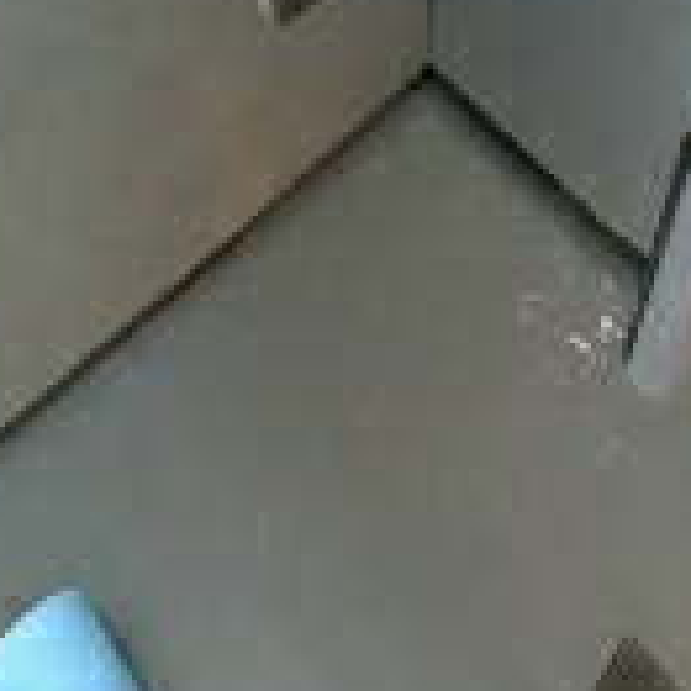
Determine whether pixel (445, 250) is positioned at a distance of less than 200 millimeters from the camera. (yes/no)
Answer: no
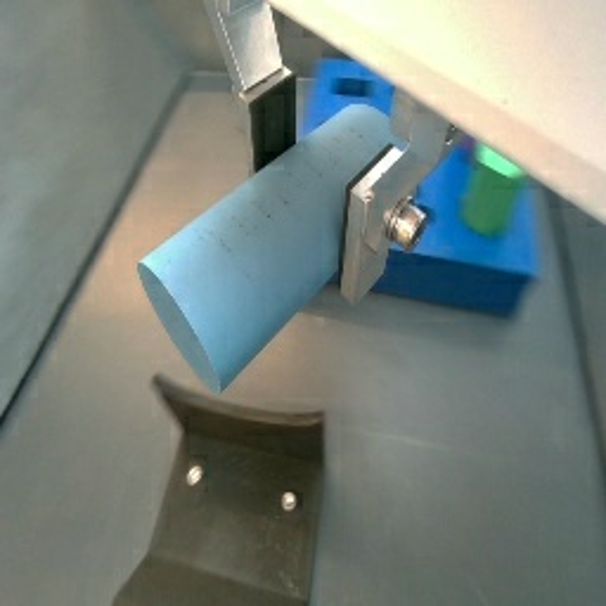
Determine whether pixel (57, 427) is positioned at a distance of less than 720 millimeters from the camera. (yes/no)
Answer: yes
